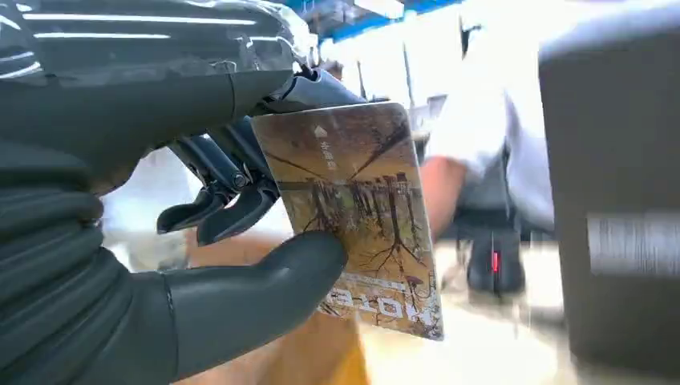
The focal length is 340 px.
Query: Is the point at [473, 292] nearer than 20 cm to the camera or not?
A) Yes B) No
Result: B
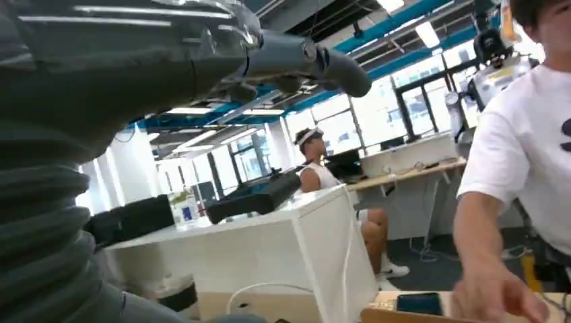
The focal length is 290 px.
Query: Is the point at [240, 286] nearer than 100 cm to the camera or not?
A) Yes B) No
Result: A
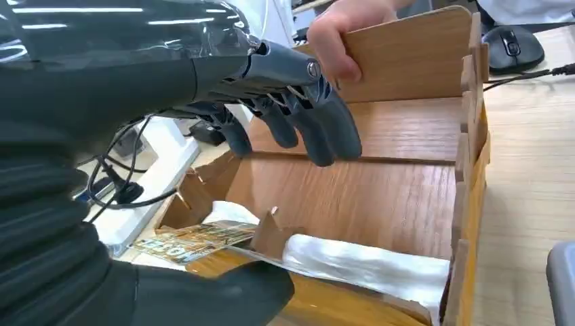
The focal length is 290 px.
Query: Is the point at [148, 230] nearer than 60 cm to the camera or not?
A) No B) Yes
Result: B
